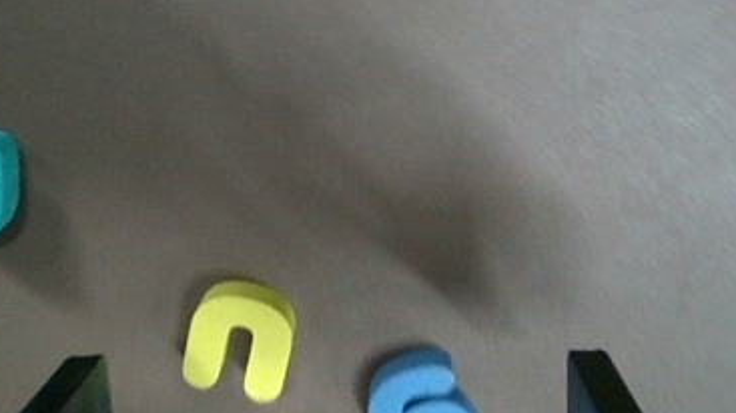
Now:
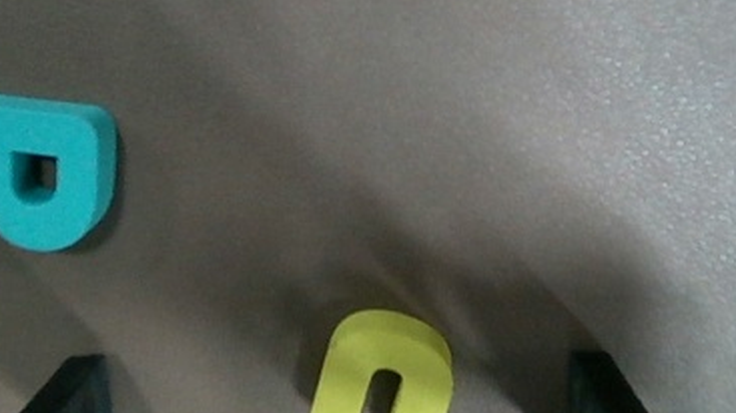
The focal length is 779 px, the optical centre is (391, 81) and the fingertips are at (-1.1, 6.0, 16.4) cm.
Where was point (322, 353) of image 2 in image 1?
[189, 317]
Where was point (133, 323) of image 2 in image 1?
[38, 304]
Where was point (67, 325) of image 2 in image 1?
out of view
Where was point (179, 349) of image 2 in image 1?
[77, 322]
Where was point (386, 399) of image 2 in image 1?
[241, 350]
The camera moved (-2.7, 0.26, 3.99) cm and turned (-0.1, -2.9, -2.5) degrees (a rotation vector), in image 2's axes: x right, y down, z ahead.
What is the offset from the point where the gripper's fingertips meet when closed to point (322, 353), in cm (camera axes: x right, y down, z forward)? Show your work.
In image 1: (189, 317)
Lens distortion: small
With the camera's turn undone = (189, 317) rotated by (0.1, 2.9, 2.5) degrees = (221, 305)
Disparity in x = 221 - 322 = -101 px
Pixels from centre = 221 - 391 = -170 px
Depth = (focal length * move right - pixels from centre * move ahead) / disparity = (779 * (-2.7) - (-170) * 3.99) / (-101) = (-2103.3 - (-678.3)) / (-101) = -1425 / (-101) = 14.1 cm
Right of the camera = (x - centre x) * depth / focal length = (322 - 391) * 14.1 / 779 = -1.2 cm
Down from the camera = (y - centre y) * depth / focal length = (353 - 81) * 14.1 / 779 = 4.9 cm
Offset = (right, down, depth) - fingertips = (-1.2, 4.9, 14.1) - (-1.1, 6.0, 16.4) = (-0.1, -1.1, -2.3) cm
Is that point where the fingertips would close? maybe
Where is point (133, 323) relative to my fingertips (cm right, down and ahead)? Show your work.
In image 1: (38, 304)
Lens distortion: small
With the camera's turn undone = (38, 304) rotated by (0.1, 2.9, 2.5) degrees = (76, 283)
Disparity in x = 76 - 133 = -57 px
Pixels from centre = 76 - 391 = -315 px
Depth = (focal length * move right - pixels from centre * move ahead) / disparity = (779 * (-2.7) - (-315) * 3.99) / (-57) = (-2103.3 - (-1256.85)) / (-57) = -846.45 / (-57) = 14.9 cm
Right of the camera = (x - centre x) * depth / focal length = (133 - 391) * 14.9 / 779 = -4.9 cm
Down from the camera = (y - centre y) * depth / focal length = (323 - 81) * 14.9 / 779 = 4.6 cm
Offset = (right, down, depth) - fingertips = (-4.9, 4.6, 14.9) - (-1.1, 6.0, 16.4) = (-3.8, -1.4, -1.5) cm
Is that point where the fingertips would close? maybe
